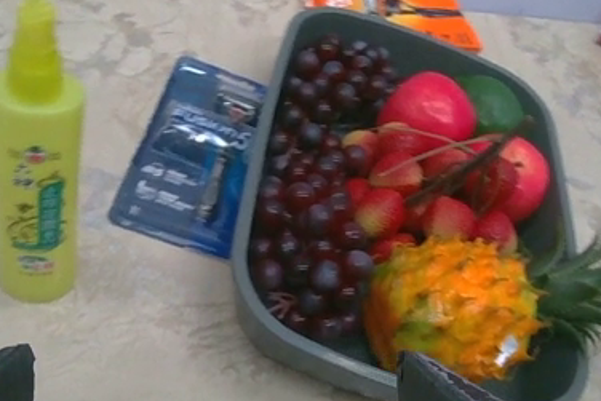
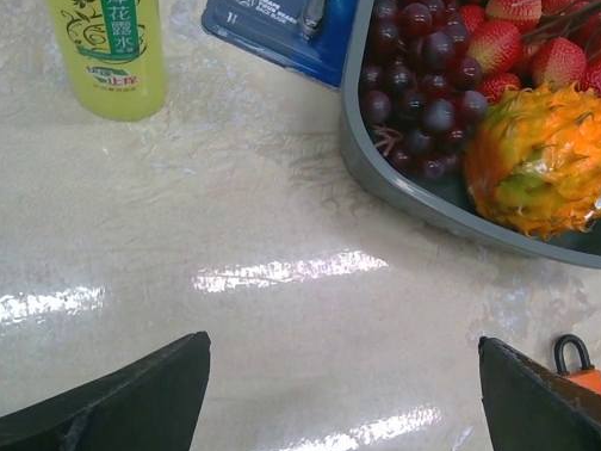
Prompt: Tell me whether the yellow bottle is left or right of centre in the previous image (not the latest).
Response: Left

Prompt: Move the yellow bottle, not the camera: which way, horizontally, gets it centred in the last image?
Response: Right

